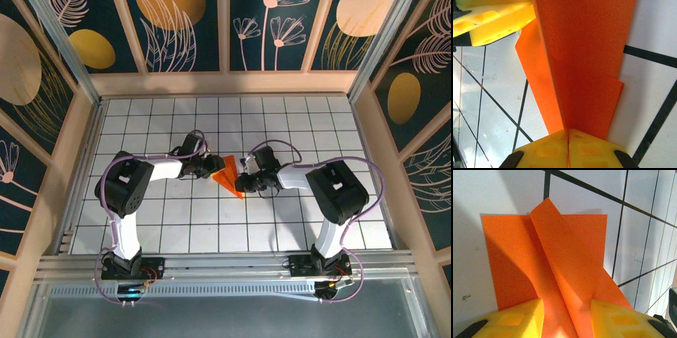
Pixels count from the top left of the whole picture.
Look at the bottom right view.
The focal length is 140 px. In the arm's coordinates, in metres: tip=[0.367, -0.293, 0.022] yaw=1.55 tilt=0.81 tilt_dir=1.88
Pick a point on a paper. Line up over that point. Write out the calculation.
Paper: at (568, 257)
Where the gripper would land: (565, 304)
Offset right in the picture ≈ 0.000 m
Offset up in the picture ≈ 0.034 m
Picture right, in the arm's axes = (cos(yaw), sin(yaw)) = (cos(1.55), sin(1.55)) = (0.021, 1.000)
Picture up, in the arm's axes = (-sin(yaw), cos(yaw)) = (-1.000, 0.021)
Move = offset right × picture right + offset up × picture up = 0.000 × (0.021, 1.000) + 0.034 × (-1.000, 0.021) = (-0.034, 0.001) m
Goal = tip + move = (0.367, -0.293) + (-0.034, 0.001) = (0.333, -0.292) m
Distance to move = √((-0.034)² + 0.001²) = 0.034 m
Lined up to begin with (within 0.02 m)? 0.034 ≥ 0.02, so no
